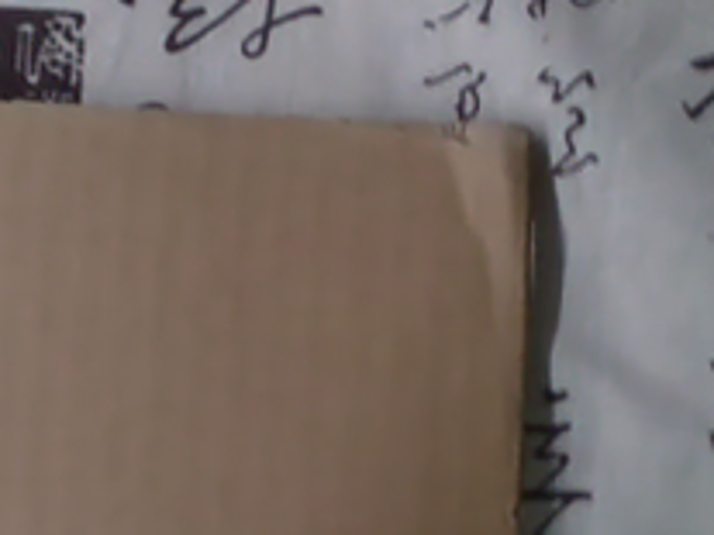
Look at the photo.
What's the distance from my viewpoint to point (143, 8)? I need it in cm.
32.0

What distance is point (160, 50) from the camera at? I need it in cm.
31.9

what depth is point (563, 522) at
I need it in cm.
30.3

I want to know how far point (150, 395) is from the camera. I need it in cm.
30.3

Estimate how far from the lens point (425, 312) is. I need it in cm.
30.5

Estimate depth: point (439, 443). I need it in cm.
30.1

